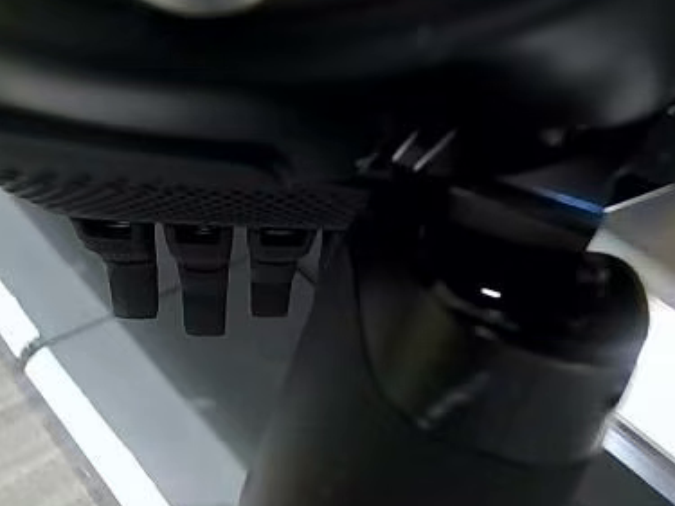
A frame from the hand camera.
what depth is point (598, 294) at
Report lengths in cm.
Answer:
It's about 6.5 cm away.
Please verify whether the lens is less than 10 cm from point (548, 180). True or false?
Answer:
True.
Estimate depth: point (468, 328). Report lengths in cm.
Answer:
Around 5.7 cm.
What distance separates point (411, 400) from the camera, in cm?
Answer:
Around 6.1 cm.
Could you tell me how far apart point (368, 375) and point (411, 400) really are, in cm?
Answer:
0.6 cm
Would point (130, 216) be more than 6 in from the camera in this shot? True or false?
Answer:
False.
